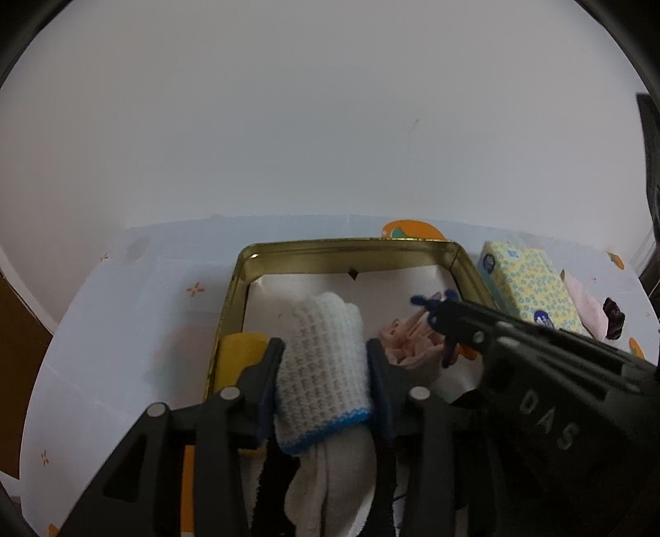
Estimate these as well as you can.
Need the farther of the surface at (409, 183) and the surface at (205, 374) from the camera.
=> the surface at (409, 183)
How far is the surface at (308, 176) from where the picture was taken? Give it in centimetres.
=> roughly 28.2 cm
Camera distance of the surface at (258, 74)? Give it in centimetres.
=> roughly 18.7 cm
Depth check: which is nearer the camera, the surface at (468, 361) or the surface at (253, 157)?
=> the surface at (468, 361)
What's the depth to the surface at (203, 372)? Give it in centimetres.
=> roughly 17.3 cm
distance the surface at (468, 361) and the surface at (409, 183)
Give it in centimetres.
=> roughly 21.6 cm
